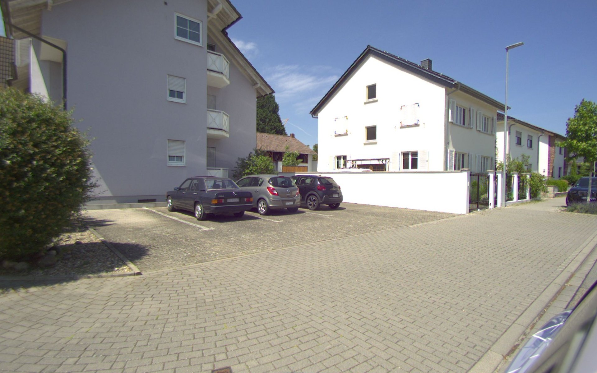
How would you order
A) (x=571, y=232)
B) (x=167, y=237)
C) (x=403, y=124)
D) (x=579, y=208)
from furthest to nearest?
(x=403, y=124)
(x=579, y=208)
(x=571, y=232)
(x=167, y=237)

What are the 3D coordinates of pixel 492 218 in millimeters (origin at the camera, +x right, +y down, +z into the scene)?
(7307, 1263, 11425)

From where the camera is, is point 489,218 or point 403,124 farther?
point 403,124

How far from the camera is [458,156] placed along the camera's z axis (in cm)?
1956

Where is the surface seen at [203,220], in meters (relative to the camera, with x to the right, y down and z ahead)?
(-2.88, 1.15, 9.76)

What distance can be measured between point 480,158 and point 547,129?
17.9 m

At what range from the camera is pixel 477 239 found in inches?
300

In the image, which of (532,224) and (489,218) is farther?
(489,218)

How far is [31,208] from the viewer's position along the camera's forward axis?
416 centimetres

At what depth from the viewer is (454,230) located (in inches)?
350

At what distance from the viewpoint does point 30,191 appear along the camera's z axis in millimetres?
4039

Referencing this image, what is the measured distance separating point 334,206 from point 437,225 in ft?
17.7

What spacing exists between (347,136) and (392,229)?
15551 millimetres

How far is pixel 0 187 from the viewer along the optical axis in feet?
12.7

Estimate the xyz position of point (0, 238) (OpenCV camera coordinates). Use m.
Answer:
(-3.84, 0.70, 4.03)

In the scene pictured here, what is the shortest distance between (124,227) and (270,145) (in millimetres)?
27867

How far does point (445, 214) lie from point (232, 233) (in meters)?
8.70

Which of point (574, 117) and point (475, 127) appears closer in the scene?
point (574, 117)

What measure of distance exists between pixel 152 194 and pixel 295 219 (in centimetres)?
721

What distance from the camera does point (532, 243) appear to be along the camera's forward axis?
730cm

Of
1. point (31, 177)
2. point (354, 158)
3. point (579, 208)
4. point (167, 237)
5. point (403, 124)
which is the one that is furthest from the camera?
point (354, 158)

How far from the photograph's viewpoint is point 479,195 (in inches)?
684

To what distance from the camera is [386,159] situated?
20773mm
